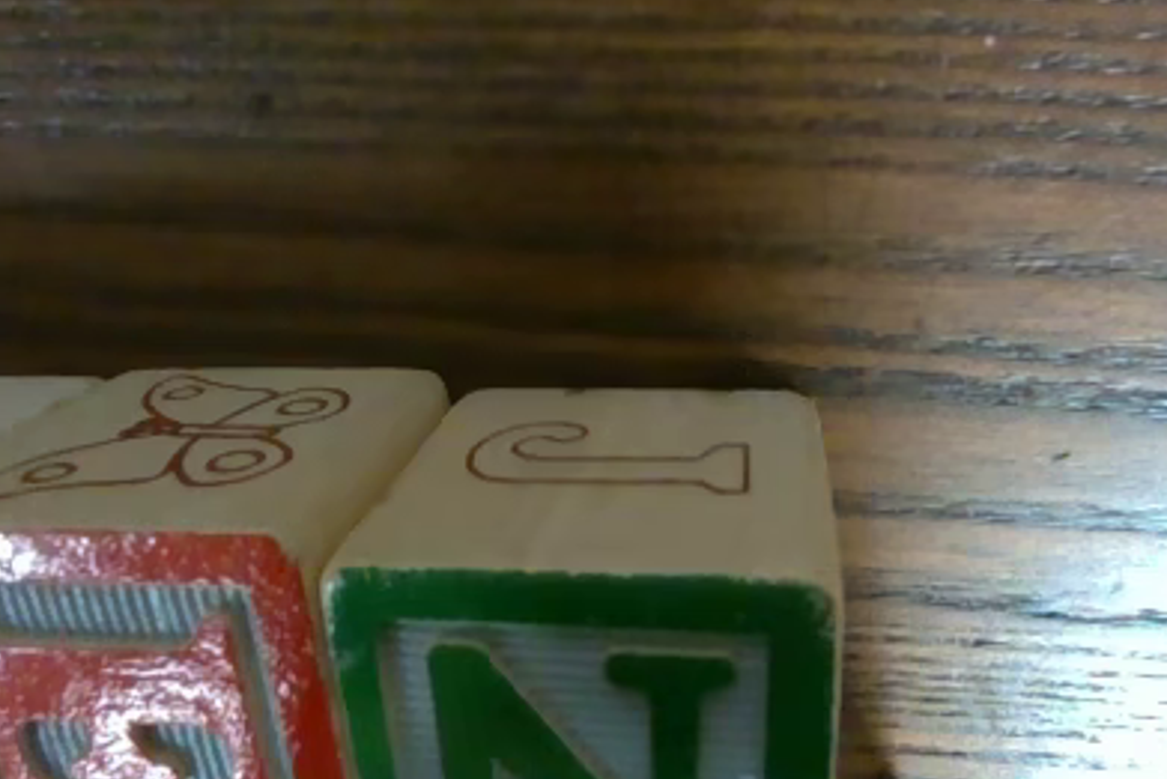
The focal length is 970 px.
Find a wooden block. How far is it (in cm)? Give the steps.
Location: (583, 583)
Edges: (341, 676), (837, 676)
Span in pixels = 837 - 341 = 496 px
Actual span ≈ 2.8 cm
Depth = focal length × actual span / span in pixels = 970 × 2.8 / 496 = 5.5 cm
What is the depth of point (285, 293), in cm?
8.2
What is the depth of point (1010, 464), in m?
0.080
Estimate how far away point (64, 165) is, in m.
0.080
